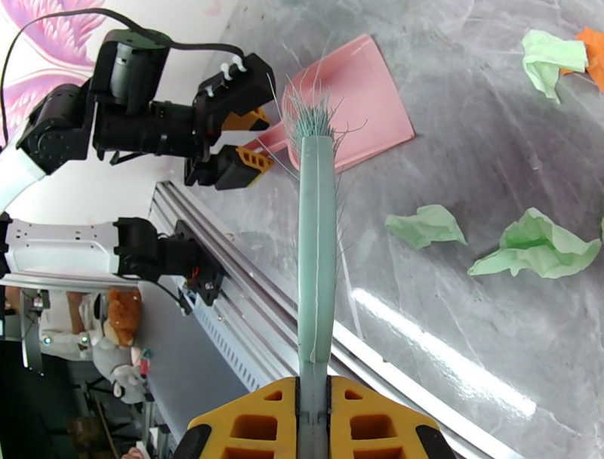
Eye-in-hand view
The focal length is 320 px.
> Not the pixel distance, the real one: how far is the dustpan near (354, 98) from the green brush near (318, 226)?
11.0 inches
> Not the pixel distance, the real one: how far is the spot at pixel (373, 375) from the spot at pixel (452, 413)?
3.4 inches
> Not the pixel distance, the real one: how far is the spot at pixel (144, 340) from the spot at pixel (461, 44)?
34.5 inches
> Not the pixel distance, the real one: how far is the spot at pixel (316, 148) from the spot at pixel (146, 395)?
34.1 inches
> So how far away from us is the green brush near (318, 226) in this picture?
3.1 inches
